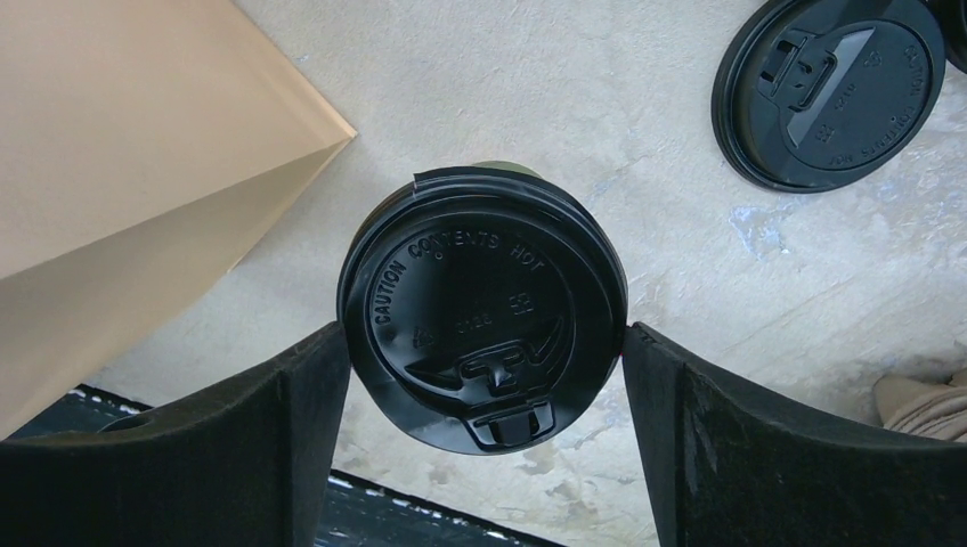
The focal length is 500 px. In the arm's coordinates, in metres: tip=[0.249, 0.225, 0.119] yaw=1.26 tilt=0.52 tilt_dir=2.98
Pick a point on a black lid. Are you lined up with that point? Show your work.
Black lid: pixel (830, 71)
Spot straight below the gripper: (487, 332)
Gap right in the picture ~ 0.133 m
Gap up in the picture ~ 0.075 m
Picture right, in the arm's axes = (cos(yaw), sin(yaw)) = (cos(1.26), sin(1.26)) = (0.306, 0.952)
Picture up, in the arm's axes = (-sin(yaw), cos(yaw)) = (-0.952, 0.306)
Move = gap right * picture right + gap up * picture up = 0.133 * (0.306, 0.952) + 0.075 * (-0.952, 0.306) = (-0.031, 0.150) m
Target = tip + move = (0.249, 0.225) + (-0.031, 0.150) = (0.218, 0.375) m
Distance to move = sqrt((-0.031)**2 + 0.150**2) = 0.153 m
Lined up (within 0.02 m)? 0.153 >= 0.02, so no
